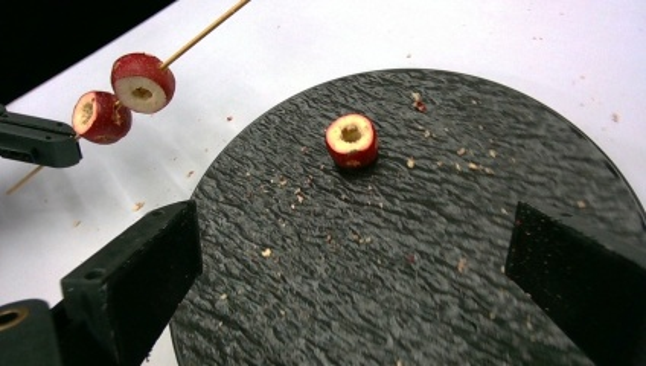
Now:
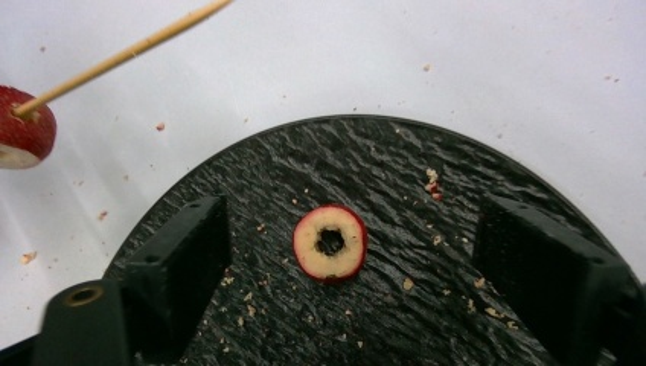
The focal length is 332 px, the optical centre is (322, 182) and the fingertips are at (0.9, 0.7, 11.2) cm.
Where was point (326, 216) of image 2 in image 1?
[347, 119]
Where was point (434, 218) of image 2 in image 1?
[423, 123]
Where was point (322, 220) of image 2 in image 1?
[344, 122]
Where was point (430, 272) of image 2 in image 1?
[425, 153]
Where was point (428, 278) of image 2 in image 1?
[425, 157]
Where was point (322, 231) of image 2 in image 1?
[344, 129]
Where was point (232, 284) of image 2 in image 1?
[285, 185]
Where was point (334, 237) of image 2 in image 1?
[353, 133]
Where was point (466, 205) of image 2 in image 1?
[445, 109]
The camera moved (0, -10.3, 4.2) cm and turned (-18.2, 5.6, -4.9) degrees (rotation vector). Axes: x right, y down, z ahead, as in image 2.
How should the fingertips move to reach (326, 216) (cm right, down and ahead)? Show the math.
In image 1: (347, 119)
Lens distortion: small
With the camera's turn undone = (347, 119) rotated by (18.2, -5.6, 4.9) degrees = (326, 0)
Parallax in y = 0 − 216 = -216 px
Pixels from centre = 0 − 182 = -182 px
Depth = (focal length × move down − pixels from centre × move ahead) / parallax = (332 × (-10.3) − (-182) × 4.2) / (-216) = (-3419.6 − (-764.4)) / (-216) = -2655.2 / (-216) = 12.3 cm
Right of the camera = (x − centre x) × depth / focal length = (326 − 322) × 12.3 / 332 = 0.1 cm
Down from the camera = (y − centre y) × depth / focal length = (216 − 182) × 12.3 / 332 = 1.3 cm
From the fingertips = (right, down, depth) − fingertips = (0.1, 1.3, 12.3) − (0.9, 0.7, 11.2) = (-0.8, 0.6, 1.1) cm
Would the fingertips close on that exact spot? maybe
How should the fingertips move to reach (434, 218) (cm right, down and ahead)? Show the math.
In image 1: (423, 123)
Lens distortion: small
With the camera's turn undone = (423, 123) rotated by (18.2, -5.6, 4.9) degrees = (407, 16)
Parallax in y = 16 − 218 = -202 px
Pixels from centre = 16 − 182 = -166 px
Depth = (focal length × move down − pixels from centre × move ahead) / parallax = (332 × (-10.3) − (-166) × 4.2) / (-202) = (-3419.6 − (-697.2)) / (-202) = -2722.4 / (-202) = 13.5 cm
Right of the camera = (x − centre x) × depth / focal length = (434 − 322) × 13.5 / 332 = 4.6 cm
Down from the camera = (y − centre y) × depth / focal length = (218 − 182) × 13.5 / 332 = 1.5 cm
From the fingertips = (right, down, depth) − fingertips = (4.6, 1.5, 13.5) − (0.9, 0.7, 11.2) = (3.7, 0.8, 2.3) cm
Would the fingertips close on that exact spot? no
